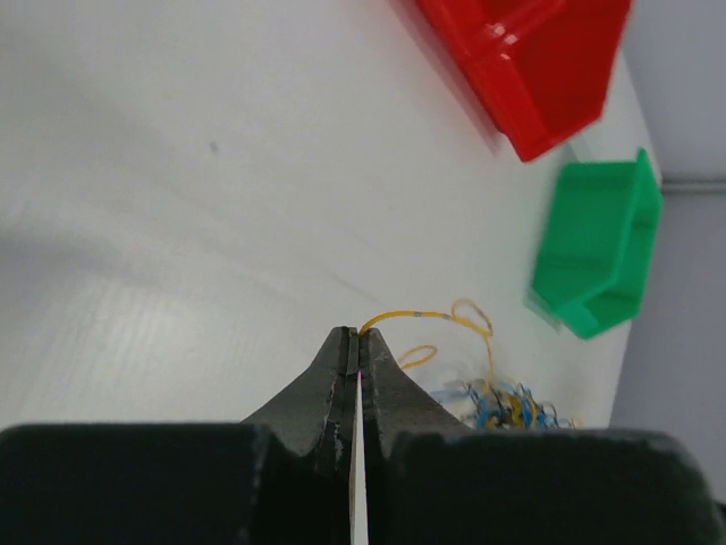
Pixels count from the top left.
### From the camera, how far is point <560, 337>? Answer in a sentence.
The picture puts point <560, 337> at a depth of 582 mm.

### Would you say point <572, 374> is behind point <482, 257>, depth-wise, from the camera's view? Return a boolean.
True

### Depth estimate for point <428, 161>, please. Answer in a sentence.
The range from the camera to point <428, 161> is 353 mm.

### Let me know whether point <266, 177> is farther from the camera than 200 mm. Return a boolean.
True

